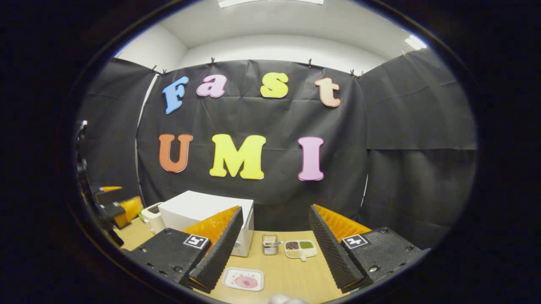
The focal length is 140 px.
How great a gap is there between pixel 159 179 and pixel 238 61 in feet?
4.066

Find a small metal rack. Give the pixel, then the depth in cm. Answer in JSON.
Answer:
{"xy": [269, 244], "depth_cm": 54.1}

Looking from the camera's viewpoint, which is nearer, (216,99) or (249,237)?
(249,237)

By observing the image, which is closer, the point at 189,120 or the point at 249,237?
the point at 249,237

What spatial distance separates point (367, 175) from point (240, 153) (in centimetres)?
91.4

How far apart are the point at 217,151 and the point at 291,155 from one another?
474mm

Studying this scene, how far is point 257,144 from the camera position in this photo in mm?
843

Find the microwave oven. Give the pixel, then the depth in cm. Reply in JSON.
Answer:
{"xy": [198, 215], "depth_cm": 44.1}

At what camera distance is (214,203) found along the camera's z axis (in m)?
0.595

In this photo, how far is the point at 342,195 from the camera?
816 mm

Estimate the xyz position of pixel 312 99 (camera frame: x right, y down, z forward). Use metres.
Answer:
(0.288, -0.445, 0.856)

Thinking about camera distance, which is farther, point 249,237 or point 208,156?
point 208,156

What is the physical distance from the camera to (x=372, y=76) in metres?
0.687

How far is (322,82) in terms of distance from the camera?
2.818 feet

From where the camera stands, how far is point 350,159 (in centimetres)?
82.7

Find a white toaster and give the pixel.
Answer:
(152,215)

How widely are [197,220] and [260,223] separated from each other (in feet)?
1.682

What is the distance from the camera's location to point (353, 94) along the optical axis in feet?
2.777

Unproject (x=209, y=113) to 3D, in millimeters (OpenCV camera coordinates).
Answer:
(-431, -326, 816)

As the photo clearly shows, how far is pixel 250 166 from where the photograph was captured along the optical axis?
2.737 ft
